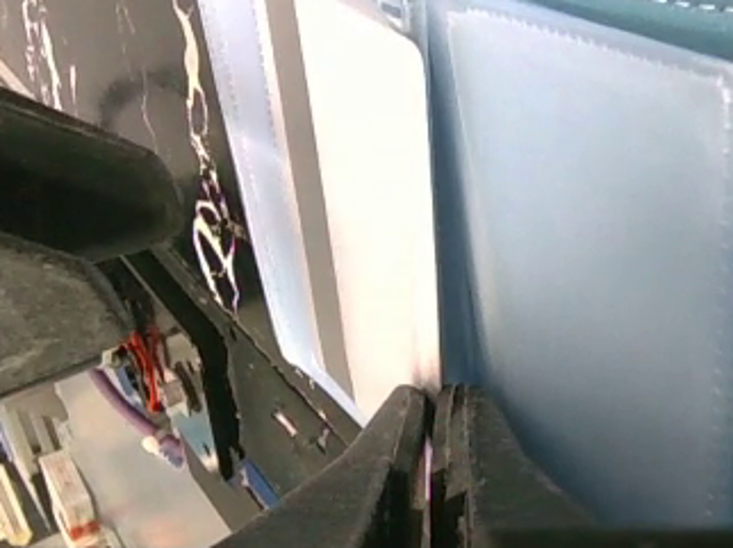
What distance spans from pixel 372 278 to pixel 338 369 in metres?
0.034

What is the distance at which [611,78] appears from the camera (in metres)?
0.094

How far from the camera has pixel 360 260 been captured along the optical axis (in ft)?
0.518

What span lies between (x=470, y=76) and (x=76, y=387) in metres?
0.533

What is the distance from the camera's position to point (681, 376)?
0.098 m

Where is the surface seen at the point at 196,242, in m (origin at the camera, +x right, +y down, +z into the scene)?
(-0.048, -0.009, 0.269)

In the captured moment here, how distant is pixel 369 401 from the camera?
17.4 centimetres

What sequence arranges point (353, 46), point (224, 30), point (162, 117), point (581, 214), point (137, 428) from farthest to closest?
1. point (137, 428)
2. point (162, 117)
3. point (224, 30)
4. point (353, 46)
5. point (581, 214)

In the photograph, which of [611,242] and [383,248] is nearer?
[611,242]

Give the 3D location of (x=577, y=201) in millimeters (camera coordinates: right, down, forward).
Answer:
(25, -9, 105)

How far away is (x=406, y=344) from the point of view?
0.498ft

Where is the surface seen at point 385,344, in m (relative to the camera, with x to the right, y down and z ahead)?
(0.004, 0.013, 0.160)

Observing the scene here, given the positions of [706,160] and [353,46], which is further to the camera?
[353,46]

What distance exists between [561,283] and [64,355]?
0.070 meters

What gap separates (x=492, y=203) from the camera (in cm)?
12.1

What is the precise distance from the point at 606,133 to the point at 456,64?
0.028 metres

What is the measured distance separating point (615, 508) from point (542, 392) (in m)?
0.019

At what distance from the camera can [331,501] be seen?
9.2cm

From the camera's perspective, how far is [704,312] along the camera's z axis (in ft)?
0.300

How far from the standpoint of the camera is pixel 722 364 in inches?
3.61

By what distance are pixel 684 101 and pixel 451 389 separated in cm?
6.3

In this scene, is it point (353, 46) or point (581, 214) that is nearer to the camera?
point (581, 214)

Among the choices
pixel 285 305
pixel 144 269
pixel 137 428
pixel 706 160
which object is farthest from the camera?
pixel 137 428
